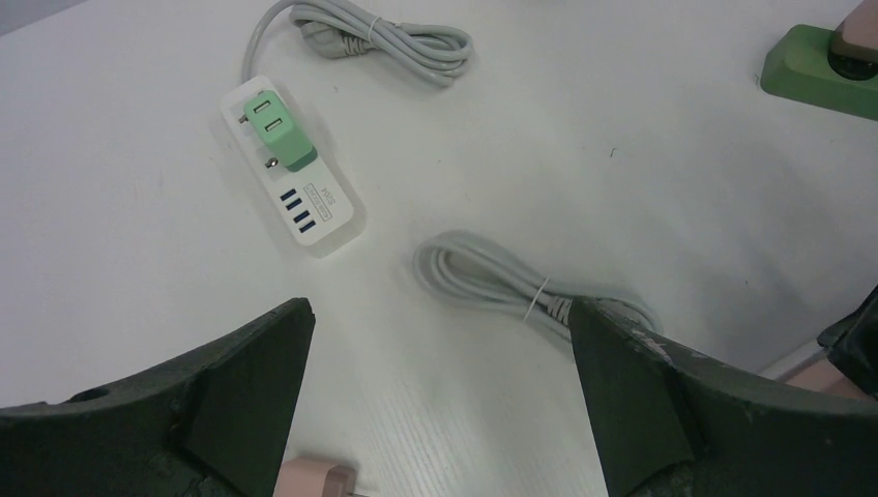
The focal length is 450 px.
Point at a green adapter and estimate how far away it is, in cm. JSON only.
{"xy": [275, 129], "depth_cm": 30.4}
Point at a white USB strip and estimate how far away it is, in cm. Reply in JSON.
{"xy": [311, 207], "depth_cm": 33.2}
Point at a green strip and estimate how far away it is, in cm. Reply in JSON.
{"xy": [817, 78], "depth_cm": 33.2}
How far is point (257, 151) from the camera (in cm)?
34.8
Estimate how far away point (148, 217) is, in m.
0.374
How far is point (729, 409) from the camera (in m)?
0.066
